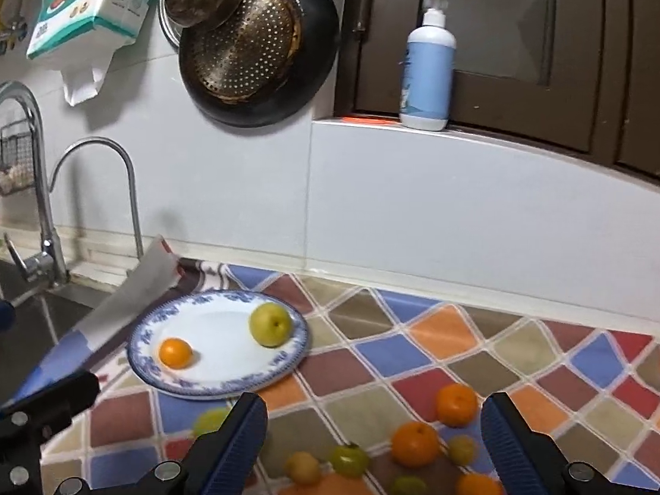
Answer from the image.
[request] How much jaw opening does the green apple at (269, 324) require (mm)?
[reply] 49 millimeters
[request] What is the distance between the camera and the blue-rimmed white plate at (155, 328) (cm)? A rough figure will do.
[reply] 40 centimeters
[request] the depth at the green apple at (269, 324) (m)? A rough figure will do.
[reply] 0.39 meters
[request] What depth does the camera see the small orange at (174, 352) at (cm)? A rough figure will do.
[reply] 34 centimeters
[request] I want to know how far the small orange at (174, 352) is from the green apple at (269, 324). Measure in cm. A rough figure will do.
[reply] 11 centimeters
